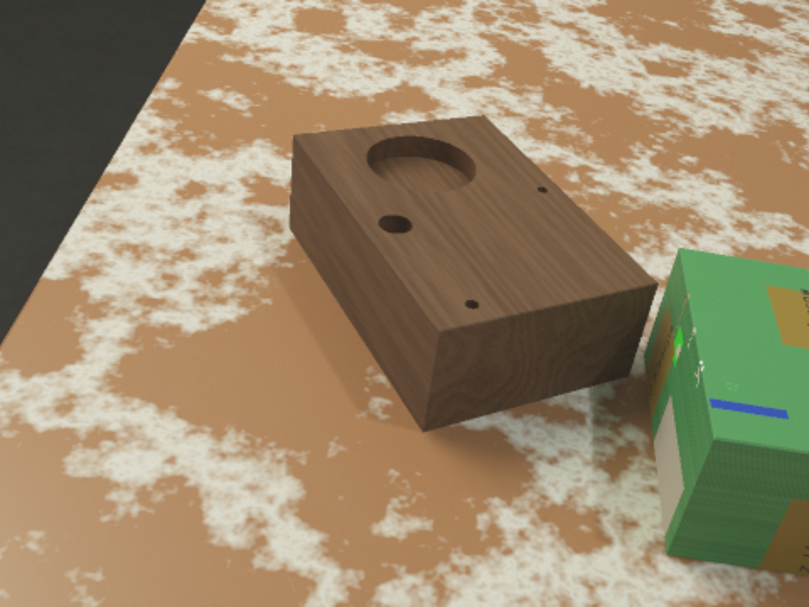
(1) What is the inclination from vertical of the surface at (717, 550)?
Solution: 0 degrees
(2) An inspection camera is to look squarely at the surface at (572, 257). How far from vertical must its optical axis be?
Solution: 0 degrees
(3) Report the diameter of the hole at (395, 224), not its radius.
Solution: 0.6 inches
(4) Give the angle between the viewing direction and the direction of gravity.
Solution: 53 degrees
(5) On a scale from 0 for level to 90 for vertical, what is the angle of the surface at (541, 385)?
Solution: 90 degrees
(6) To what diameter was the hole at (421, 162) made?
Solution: 2.1 inches
